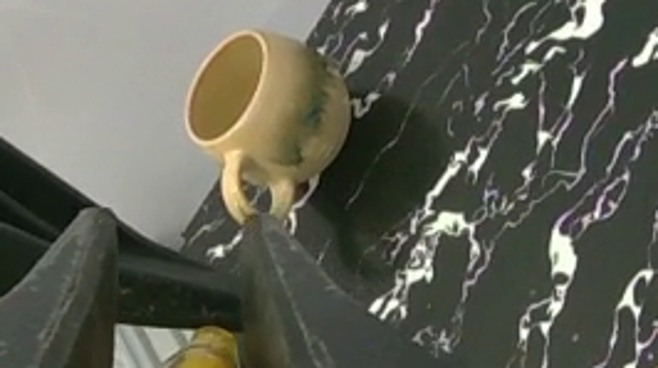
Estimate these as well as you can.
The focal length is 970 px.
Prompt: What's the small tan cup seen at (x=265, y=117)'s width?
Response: ~4.5 inches

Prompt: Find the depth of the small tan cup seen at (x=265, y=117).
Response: ~24.2 inches

